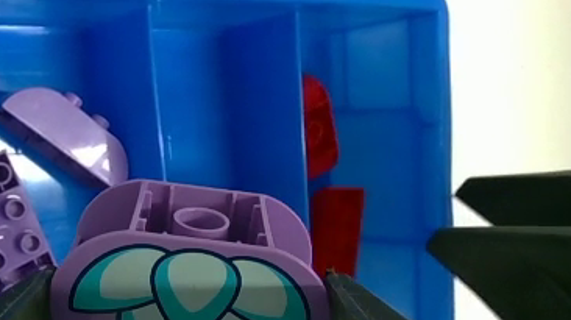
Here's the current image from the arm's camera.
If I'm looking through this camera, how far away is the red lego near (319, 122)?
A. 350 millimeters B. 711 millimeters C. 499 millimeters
A.
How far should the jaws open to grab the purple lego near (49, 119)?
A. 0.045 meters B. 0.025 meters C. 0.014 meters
B.
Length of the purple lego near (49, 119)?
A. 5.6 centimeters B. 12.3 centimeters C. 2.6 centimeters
A.
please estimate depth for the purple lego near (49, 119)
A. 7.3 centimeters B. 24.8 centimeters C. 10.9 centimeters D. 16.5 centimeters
B.
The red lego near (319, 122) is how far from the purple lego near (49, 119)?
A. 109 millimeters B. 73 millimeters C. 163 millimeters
C.
